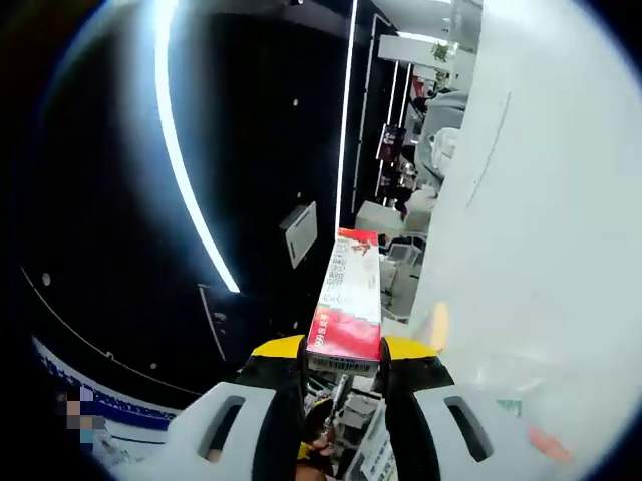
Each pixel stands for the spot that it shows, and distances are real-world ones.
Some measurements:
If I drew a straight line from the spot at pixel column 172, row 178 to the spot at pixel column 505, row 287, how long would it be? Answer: 217cm
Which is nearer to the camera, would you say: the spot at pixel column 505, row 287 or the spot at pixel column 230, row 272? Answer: the spot at pixel column 505, row 287
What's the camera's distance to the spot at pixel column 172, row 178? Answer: 136cm
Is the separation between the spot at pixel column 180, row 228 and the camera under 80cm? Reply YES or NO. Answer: NO
